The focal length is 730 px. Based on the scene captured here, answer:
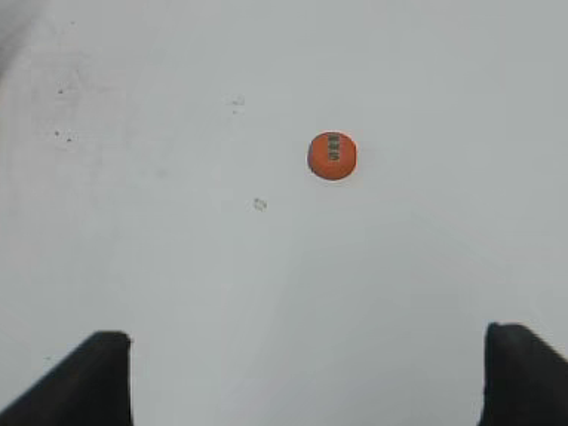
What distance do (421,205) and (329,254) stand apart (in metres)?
0.07

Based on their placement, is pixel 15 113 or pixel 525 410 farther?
pixel 15 113

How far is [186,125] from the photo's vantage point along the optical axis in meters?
0.46

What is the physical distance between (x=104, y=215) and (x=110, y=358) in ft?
1.03

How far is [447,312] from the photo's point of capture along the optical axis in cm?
37.8

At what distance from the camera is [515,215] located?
419 millimetres

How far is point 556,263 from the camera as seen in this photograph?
0.40m

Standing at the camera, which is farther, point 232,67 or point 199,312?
point 232,67

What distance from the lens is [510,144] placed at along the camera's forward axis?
1.493ft

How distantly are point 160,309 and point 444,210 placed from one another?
0.17 m

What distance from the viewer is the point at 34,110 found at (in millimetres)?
456

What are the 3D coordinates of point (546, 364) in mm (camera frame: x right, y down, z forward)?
(37, 21, 100)

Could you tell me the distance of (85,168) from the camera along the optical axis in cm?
43.0

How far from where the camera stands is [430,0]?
54.1 cm

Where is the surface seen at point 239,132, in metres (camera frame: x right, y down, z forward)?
(-0.027, -0.049, 0.453)

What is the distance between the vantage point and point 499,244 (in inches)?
16.03

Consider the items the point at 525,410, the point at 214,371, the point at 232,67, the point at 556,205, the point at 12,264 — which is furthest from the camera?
the point at 232,67

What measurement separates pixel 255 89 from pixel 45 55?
13.9 centimetres

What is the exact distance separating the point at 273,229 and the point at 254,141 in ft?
0.22

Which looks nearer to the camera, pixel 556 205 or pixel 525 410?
pixel 525 410

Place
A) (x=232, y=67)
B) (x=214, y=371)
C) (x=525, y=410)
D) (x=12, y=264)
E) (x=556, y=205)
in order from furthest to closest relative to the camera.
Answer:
(x=232, y=67)
(x=556, y=205)
(x=12, y=264)
(x=214, y=371)
(x=525, y=410)

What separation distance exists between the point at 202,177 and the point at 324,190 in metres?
0.07

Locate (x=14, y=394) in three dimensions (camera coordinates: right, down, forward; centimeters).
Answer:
(-12.5, 8.4, 34.5)
